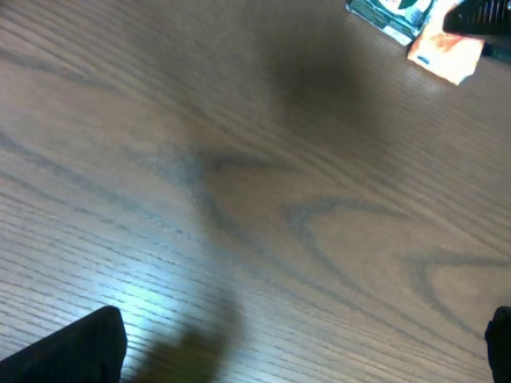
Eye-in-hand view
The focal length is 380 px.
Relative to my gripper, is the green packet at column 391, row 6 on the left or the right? Right.
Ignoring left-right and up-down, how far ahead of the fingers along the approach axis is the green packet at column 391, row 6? 25.6 cm.
